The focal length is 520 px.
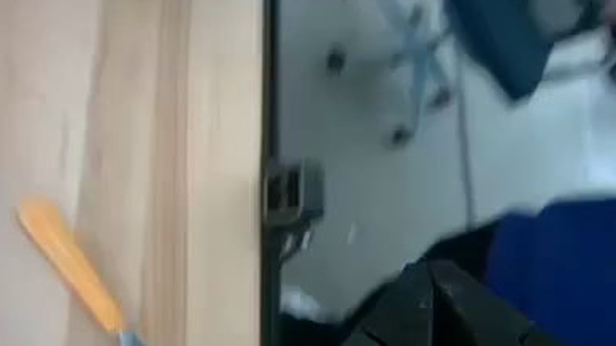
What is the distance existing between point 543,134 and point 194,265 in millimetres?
2943

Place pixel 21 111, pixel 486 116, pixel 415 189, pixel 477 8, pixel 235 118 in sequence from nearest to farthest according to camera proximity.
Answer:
pixel 21 111
pixel 235 118
pixel 477 8
pixel 415 189
pixel 486 116

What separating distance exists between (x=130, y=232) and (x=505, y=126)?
2.52 meters

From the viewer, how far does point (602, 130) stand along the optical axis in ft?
11.20

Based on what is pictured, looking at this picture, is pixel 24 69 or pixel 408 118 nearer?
pixel 24 69

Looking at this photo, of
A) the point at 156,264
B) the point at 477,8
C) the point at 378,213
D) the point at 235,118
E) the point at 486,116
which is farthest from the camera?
the point at 486,116

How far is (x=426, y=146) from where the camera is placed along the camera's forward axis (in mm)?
2073

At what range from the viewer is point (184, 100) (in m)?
0.42

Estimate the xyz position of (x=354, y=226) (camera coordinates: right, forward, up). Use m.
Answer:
(0.159, 1.702, -0.177)

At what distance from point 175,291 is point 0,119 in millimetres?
152

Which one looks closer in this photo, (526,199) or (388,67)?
(388,67)

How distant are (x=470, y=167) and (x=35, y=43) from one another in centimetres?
212.7

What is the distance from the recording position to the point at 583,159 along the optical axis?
3280mm

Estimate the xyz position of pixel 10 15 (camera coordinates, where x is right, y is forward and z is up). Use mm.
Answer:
(-185, 355, 99)

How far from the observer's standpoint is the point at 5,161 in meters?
0.33

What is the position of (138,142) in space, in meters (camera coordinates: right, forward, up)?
(-0.119, 0.390, 0.022)

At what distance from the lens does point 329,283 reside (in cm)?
158.2

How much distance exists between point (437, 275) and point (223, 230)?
0.34m

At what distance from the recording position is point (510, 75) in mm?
1593

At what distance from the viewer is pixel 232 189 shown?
1.414ft

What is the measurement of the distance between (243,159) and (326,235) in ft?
3.91

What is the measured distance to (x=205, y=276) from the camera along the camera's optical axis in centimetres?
39.7

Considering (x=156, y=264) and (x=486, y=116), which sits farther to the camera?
(x=486, y=116)
